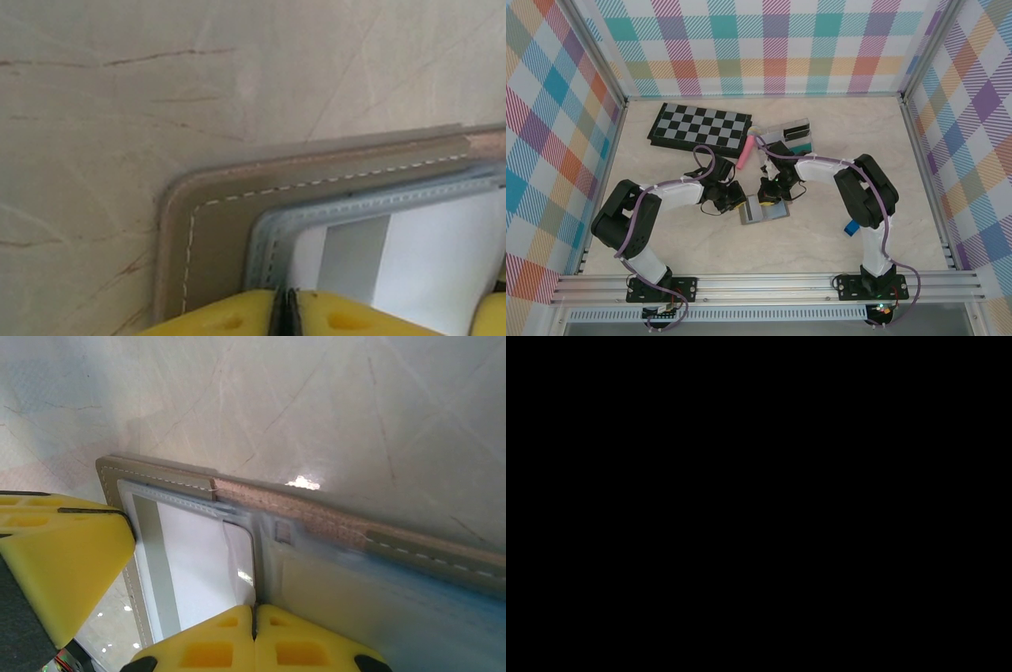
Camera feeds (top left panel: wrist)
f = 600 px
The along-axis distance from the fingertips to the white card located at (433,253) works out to 0.7 in.
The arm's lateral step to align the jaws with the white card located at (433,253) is 1.1 in to the right.
